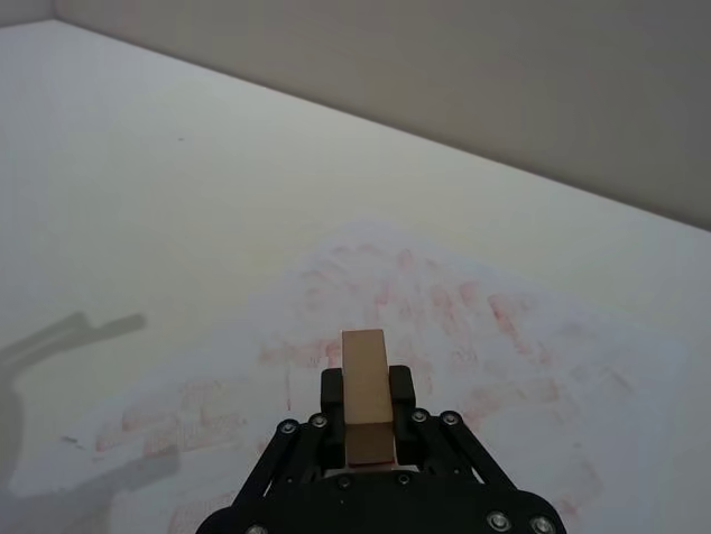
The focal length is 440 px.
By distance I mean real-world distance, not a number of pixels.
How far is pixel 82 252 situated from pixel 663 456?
325 mm

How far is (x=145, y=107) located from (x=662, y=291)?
46.0cm

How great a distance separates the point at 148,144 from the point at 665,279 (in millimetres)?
403

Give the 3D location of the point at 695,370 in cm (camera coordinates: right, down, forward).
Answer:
(17.9, 5.5, 23.0)

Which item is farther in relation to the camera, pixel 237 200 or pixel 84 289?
pixel 237 200

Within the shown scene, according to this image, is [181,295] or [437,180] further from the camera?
[437,180]

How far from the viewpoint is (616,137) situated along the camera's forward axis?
13.00 inches

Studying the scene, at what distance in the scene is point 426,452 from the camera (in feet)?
0.452

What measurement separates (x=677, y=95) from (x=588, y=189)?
8.9 centimetres

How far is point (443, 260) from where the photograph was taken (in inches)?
11.18

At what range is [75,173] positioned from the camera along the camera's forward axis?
0.334 meters

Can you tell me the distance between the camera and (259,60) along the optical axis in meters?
0.471

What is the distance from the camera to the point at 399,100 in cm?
41.1

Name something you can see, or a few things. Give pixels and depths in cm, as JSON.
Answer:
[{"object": "stamp", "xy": [366, 393], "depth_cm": 16.0}]

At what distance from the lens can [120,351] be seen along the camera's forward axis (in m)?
0.214

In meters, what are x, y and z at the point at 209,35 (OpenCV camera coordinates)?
(-0.163, -0.259, 0.488)

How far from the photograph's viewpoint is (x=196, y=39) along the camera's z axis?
503mm

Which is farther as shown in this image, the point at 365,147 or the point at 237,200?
the point at 365,147
